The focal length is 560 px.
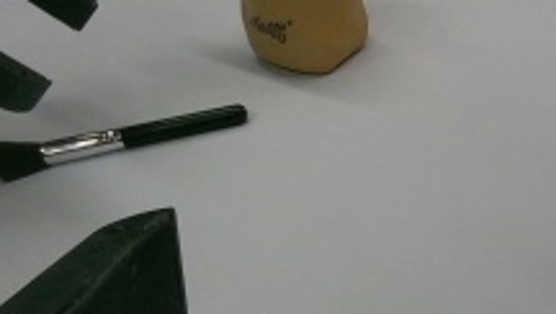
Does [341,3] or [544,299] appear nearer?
[544,299]

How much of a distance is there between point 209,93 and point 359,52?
10.4 cm

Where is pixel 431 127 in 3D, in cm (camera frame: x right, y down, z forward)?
(8.7, -1.7, 30.8)

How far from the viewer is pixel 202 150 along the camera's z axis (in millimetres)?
337

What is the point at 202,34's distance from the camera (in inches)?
18.03

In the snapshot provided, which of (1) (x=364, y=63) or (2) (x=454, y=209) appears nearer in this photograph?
(2) (x=454, y=209)

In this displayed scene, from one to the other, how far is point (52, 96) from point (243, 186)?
0.191m

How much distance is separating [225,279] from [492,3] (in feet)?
0.963

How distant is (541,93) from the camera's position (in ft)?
1.017

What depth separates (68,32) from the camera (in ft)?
1.679

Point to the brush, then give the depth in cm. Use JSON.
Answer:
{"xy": [114, 142], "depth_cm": 35.1}

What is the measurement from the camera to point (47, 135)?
1.266ft

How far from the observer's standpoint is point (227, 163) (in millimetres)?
322

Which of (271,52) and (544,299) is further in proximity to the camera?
(271,52)

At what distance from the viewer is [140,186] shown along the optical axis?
1.062 ft

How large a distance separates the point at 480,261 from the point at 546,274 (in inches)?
1.11

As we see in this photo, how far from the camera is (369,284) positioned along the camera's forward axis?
0.767 ft

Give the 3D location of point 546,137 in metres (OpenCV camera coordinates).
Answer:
(0.143, -0.011, 0.280)
